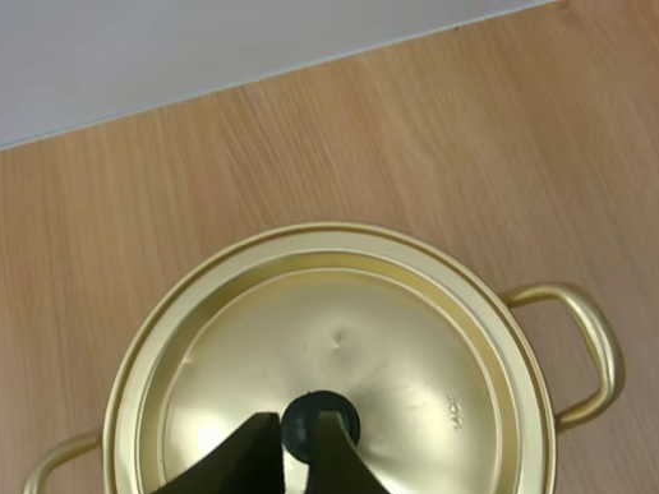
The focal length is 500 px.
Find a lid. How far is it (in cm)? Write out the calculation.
Pixel: (359, 313)
Opposite edges: (132, 347), (552, 428)
Size in the image = sqrt((552 - 132)^2 + (428 - 347)^2) = 428 px
Actual size ≈ 16.6 cm
Depth = focal length * actual size / size in the image = 500 * 16.6 / 428 = 19.4 cm
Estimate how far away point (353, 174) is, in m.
0.286
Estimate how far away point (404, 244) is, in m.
0.204
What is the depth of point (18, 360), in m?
0.272
